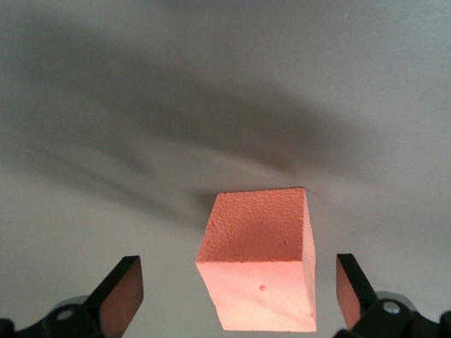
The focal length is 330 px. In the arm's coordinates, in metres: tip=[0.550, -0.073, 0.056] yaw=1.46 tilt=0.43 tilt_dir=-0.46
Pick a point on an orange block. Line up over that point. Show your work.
Orange block: at (254, 262)
Where the gripper would land: (254, 205)
Offset right in the picture ≈ 0.007 m
Offset up in the picture ≈ -0.006 m
Picture right, in the arm's axes = (cos(yaw), sin(yaw)) = (cos(1.46), sin(1.46)) = (0.111, 0.994)
Picture up, in the arm's axes = (-sin(yaw), cos(yaw)) = (-0.994, 0.111)
Move = offset right · picture right + offset up · picture up = 0.007 · (0.111, 0.994) + (-0.006) · (-0.994, 0.111) = (0.007, 0.006) m
Target = tip + move = (0.550, -0.073) + (0.007, 0.006) = (0.557, -0.067) m
Length of the move = √(0.007² + 0.006²) = 0.009 m
Lined up before moving (within 0.02 m)? 0.009 < 0.02, so yes
